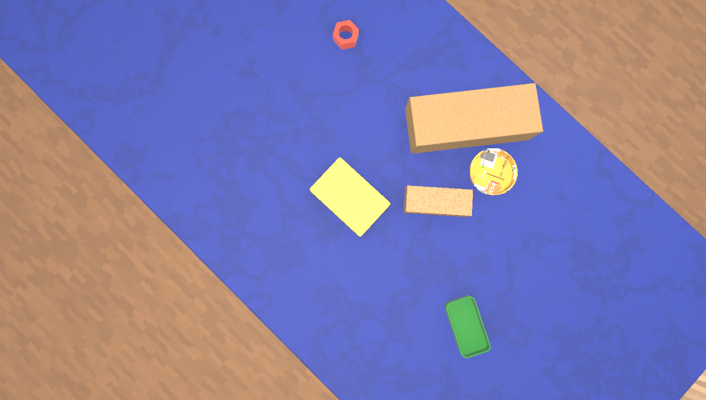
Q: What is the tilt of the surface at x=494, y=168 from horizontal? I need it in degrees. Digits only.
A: 0
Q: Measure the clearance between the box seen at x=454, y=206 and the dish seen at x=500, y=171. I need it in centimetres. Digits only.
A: 1
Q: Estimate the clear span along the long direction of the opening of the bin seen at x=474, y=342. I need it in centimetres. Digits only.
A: 8
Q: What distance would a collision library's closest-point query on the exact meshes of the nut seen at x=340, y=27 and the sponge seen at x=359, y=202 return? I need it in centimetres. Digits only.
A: 19
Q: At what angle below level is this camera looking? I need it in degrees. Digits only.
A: 84
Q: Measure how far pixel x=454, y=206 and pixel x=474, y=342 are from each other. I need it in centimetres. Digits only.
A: 22
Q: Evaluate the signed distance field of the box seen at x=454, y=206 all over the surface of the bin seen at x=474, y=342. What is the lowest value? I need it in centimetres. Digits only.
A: 13
